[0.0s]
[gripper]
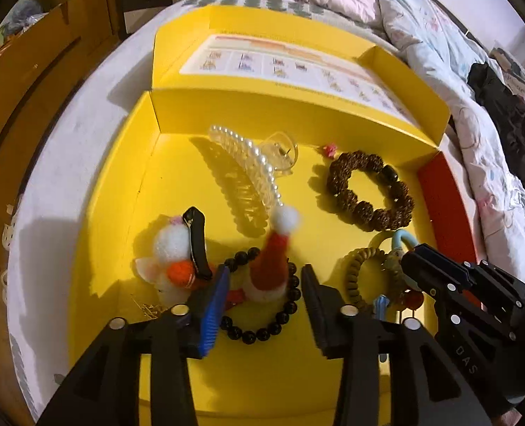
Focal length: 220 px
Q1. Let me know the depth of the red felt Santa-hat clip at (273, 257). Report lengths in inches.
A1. About 4.6 inches.

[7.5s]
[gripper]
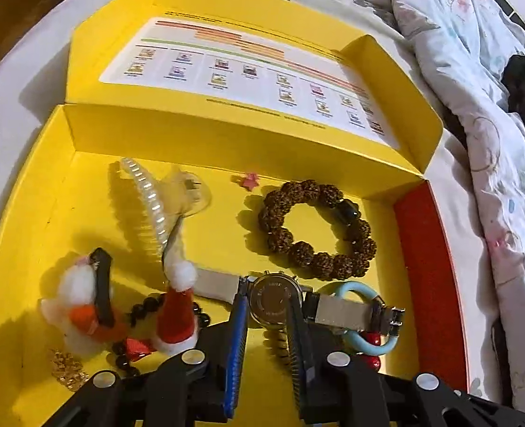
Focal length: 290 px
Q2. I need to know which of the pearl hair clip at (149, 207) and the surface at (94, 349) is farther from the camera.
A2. The pearl hair clip at (149, 207).

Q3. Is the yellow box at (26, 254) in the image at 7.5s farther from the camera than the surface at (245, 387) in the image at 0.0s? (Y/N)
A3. Y.

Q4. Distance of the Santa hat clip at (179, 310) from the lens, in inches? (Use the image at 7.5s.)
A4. About 5.5 inches.

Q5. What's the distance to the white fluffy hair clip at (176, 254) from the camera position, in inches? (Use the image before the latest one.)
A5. About 4.6 inches.

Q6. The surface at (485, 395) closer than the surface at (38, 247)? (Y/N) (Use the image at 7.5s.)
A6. N.

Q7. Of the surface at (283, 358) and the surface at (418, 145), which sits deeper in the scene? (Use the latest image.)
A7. The surface at (418, 145).

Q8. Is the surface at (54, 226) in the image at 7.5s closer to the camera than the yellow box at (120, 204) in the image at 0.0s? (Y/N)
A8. N.

